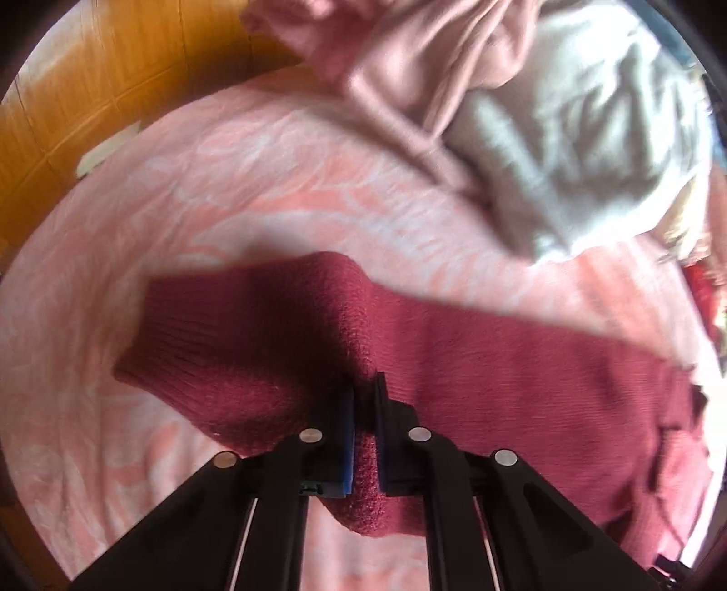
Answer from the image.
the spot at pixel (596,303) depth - 20.4 cm.
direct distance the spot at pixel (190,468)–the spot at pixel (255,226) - 16.2 cm.
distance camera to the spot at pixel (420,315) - 16.6 cm.
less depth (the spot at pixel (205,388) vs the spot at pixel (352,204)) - The spot at pixel (205,388).
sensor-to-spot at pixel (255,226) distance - 18.1 cm.
